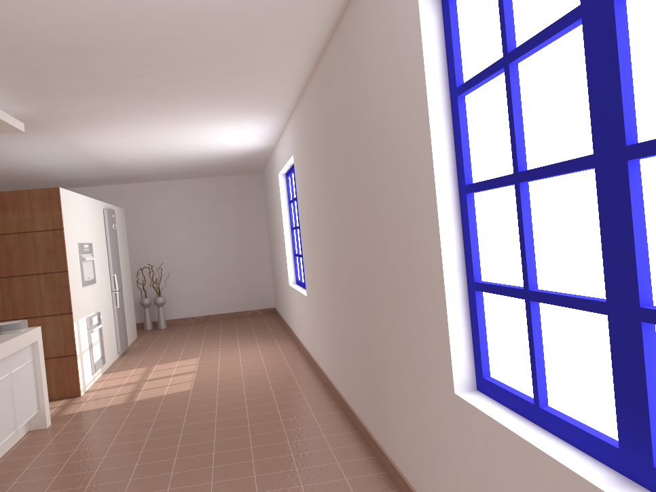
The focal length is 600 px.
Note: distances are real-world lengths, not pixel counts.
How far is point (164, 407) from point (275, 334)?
3374mm

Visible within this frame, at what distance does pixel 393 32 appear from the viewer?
243 cm

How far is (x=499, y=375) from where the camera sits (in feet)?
7.13

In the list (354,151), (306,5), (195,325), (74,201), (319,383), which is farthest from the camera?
(195,325)

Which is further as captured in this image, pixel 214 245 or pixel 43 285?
pixel 214 245

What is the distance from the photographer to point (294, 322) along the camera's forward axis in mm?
7583

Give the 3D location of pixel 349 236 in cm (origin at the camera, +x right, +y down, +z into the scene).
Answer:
(13, -6, 369)

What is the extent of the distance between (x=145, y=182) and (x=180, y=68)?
21.9 feet

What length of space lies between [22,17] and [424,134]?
81.8 inches

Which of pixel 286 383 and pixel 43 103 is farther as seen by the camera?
pixel 286 383

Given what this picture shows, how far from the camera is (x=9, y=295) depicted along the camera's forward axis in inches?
221

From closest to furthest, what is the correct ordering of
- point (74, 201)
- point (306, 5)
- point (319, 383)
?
point (306, 5) < point (319, 383) < point (74, 201)

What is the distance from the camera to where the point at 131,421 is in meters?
4.70

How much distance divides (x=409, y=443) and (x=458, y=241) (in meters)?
1.14

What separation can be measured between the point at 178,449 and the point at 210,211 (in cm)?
695

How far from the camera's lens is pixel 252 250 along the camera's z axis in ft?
35.0

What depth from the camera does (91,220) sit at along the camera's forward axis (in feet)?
22.7

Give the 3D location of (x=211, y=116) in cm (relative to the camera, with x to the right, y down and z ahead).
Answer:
(-107, -120, 554)

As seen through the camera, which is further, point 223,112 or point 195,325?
point 195,325

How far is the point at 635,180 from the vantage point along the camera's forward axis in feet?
4.12

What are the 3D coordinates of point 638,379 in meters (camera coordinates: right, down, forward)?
(0.66, 0.28, 1.29)

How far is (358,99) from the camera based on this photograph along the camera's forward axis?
3.13 metres

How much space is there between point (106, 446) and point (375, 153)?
112 inches
